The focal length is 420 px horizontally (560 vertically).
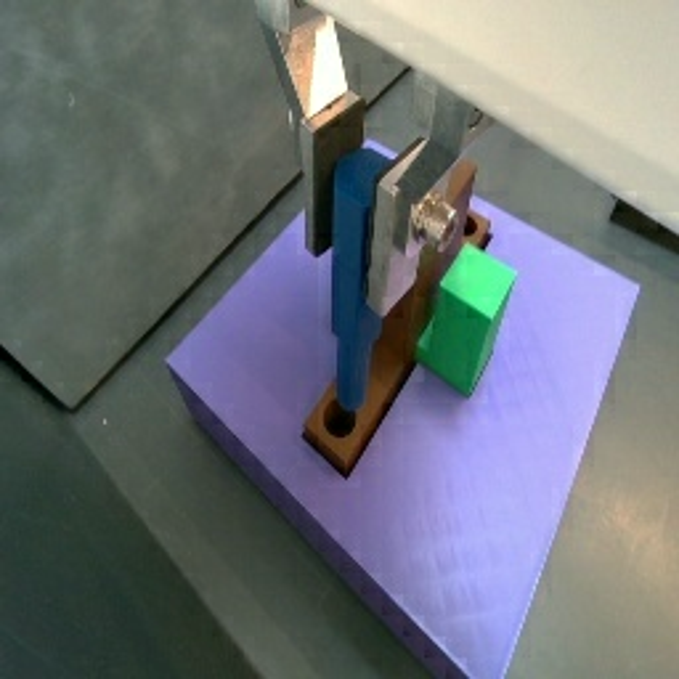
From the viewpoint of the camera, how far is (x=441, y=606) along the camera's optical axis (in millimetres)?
197

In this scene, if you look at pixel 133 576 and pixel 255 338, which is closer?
pixel 133 576

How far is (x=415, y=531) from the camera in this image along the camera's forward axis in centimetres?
21.4

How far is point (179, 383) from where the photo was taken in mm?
278

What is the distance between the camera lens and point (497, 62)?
0.213 ft

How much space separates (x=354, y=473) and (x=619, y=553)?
17.4 cm

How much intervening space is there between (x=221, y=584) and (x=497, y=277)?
0.212 meters

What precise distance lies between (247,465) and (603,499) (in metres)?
0.233

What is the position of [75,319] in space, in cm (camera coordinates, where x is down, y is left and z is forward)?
(-1.3, 19.7, 31.7)

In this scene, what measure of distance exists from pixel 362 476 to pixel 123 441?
18.9 centimetres

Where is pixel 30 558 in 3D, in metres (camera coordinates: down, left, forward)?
(0.065, 0.120, 0.164)

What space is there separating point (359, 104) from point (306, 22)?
0.082 feet

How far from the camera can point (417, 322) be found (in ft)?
0.784

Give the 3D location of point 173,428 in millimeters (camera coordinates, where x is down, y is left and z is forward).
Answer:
(48, 118, 310)

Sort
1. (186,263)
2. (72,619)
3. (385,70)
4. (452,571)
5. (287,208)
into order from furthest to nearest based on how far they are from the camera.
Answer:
(385,70) > (287,208) > (186,263) > (452,571) > (72,619)

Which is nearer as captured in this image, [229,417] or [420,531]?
[420,531]

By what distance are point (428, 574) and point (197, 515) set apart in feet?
0.513

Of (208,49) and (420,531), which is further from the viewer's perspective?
(208,49)

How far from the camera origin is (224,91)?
0.389m

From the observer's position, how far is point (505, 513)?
0.709ft

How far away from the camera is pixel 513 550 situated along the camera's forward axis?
208 millimetres

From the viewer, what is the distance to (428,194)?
10.8 cm

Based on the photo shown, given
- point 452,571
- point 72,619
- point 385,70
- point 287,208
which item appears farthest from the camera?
point 385,70
